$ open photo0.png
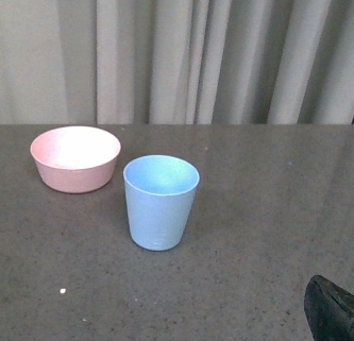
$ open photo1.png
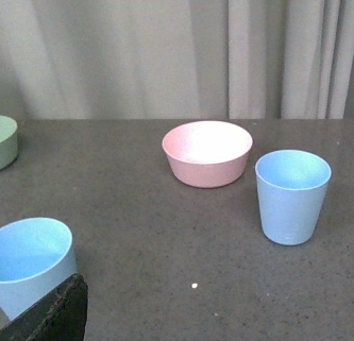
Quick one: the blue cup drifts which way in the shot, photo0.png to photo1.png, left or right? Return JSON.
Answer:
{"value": "right"}
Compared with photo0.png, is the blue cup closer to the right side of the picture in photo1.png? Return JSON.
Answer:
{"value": "yes"}
